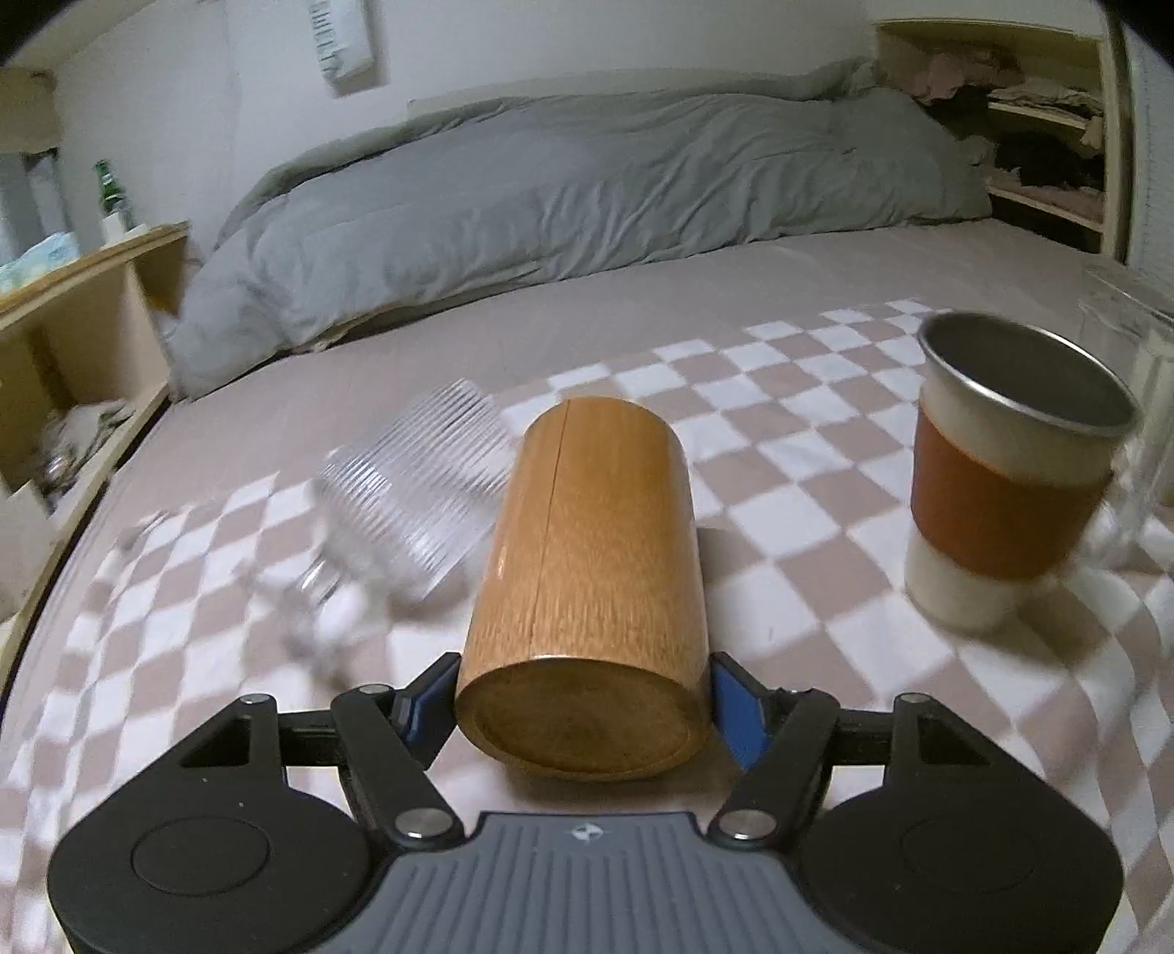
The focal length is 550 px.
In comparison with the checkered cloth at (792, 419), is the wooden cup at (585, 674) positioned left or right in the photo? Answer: left
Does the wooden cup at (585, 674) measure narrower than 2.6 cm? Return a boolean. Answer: false
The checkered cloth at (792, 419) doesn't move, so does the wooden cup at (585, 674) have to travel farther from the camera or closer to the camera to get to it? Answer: farther
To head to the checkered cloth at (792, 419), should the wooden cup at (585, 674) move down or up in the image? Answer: up
